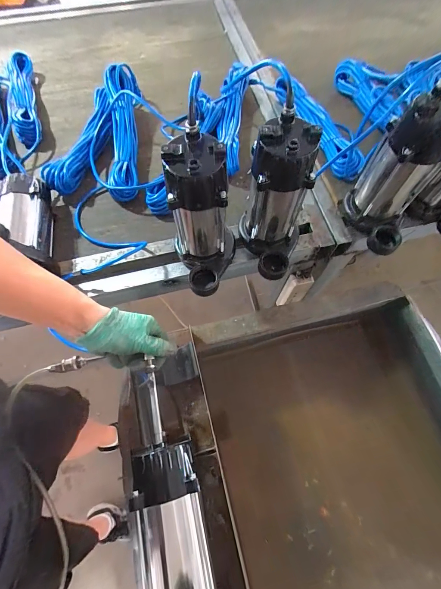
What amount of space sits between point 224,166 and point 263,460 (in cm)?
65.9

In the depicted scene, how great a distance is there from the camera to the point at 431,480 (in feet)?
1.897

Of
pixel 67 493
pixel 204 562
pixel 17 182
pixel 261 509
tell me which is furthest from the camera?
pixel 67 493

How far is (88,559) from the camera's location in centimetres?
100.0

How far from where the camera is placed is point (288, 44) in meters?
0.991

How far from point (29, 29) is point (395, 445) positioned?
1682mm

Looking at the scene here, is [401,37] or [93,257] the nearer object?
[93,257]

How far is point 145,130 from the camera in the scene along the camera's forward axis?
2.650 feet

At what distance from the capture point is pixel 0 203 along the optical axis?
0.550 m

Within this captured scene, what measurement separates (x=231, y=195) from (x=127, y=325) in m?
0.406

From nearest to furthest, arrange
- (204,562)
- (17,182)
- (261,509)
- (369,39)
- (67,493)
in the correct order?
(204,562)
(17,182)
(261,509)
(369,39)
(67,493)

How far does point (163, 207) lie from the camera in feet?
2.040

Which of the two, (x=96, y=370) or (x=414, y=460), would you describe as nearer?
(x=414, y=460)

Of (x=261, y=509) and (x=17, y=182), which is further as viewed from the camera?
(x=261, y=509)

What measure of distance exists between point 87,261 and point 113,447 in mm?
841

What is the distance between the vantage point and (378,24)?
34.69 inches

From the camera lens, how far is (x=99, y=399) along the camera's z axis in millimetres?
1242

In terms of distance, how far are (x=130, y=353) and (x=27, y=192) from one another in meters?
0.404

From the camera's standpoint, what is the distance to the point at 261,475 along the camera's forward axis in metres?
0.664

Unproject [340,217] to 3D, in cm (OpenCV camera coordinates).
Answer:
(26.1, -16.6, 60.9)

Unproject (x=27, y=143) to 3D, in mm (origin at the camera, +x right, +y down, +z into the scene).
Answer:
(-485, -380, 706)

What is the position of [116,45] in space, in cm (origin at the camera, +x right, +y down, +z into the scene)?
(-33.8, -80.2, 90.7)

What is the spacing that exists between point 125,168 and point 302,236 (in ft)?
1.386
